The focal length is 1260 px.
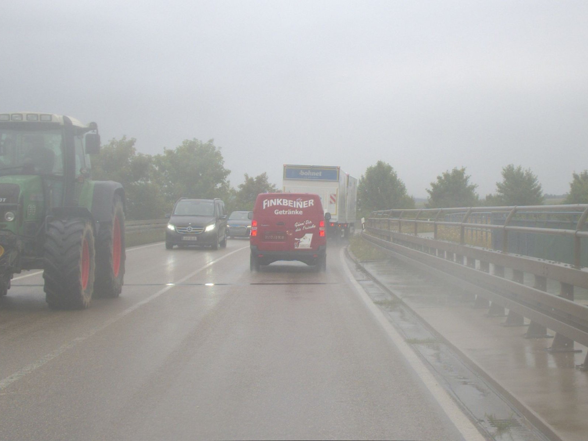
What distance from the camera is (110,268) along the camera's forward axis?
19.6m

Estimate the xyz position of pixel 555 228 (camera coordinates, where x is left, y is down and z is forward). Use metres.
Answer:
(-5.45, 0.16, 26.23)

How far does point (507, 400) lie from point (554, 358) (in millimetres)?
2023

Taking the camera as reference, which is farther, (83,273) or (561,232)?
(561,232)

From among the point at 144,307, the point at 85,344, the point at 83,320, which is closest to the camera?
the point at 85,344

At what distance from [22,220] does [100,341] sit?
18.2ft

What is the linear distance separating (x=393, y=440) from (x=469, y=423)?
0.93 m

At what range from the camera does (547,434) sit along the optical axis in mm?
8175

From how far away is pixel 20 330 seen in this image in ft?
48.3

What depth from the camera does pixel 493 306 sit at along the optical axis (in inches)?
679

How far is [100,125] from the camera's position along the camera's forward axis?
69.5 feet

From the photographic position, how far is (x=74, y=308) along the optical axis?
18210 millimetres

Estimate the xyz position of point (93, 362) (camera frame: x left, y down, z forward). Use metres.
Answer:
(1.85, 1.30, 11.67)

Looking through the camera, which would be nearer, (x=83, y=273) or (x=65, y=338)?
(x=65, y=338)

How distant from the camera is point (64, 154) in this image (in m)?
21.3

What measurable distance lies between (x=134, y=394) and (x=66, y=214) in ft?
35.8

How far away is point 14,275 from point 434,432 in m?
14.3

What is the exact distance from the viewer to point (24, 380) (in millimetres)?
10564

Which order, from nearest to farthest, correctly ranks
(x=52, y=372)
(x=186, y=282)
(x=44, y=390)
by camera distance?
(x=44, y=390) < (x=52, y=372) < (x=186, y=282)

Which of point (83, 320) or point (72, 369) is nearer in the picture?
point (72, 369)

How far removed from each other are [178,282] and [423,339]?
11054mm

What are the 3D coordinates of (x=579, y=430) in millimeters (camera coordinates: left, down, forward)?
(-1802, 1318, 7936)

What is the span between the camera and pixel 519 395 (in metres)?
9.51
